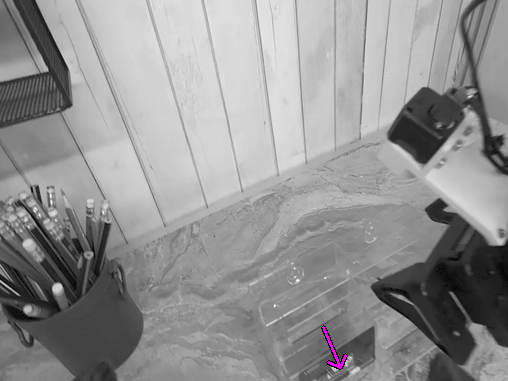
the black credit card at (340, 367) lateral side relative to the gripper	right
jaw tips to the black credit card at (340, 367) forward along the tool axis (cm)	14.3
